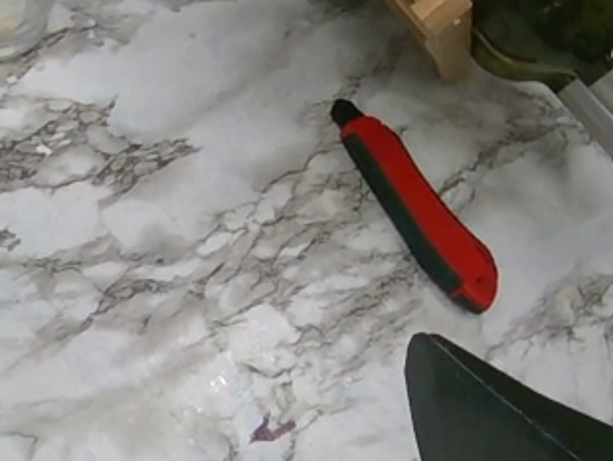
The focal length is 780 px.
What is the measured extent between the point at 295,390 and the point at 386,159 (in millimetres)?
159

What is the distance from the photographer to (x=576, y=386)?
1.681ft

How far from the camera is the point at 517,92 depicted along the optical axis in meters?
0.597

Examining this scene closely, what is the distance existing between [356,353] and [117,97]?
20.6cm

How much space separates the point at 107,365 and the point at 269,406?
9.1 centimetres

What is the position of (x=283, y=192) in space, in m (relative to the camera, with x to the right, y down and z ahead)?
(-0.015, -0.023, 0.477)

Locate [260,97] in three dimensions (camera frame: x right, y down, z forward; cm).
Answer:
(-3.1, -8.4, 49.8)

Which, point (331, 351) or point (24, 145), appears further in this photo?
point (331, 351)

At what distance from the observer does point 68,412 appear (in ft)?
1.224

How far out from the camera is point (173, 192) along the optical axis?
446 millimetres

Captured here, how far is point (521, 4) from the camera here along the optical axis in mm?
381

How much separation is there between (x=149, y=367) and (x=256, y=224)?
110 mm

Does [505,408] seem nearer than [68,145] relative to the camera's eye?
Yes

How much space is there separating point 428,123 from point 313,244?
13.7 centimetres

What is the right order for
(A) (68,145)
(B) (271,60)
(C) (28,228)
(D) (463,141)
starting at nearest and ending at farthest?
(C) (28,228) < (A) (68,145) < (B) (271,60) < (D) (463,141)

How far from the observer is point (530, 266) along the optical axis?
53.7 cm

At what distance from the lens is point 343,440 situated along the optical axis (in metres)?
0.430

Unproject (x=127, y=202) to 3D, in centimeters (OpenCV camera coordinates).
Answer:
(-10.1, -1.6, 43.1)

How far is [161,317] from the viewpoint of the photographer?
0.413m

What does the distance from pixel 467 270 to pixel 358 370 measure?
9.4cm

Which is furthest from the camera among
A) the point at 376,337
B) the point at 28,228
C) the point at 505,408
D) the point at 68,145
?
the point at 376,337

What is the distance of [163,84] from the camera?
47.2 centimetres

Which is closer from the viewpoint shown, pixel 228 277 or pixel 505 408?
pixel 505 408
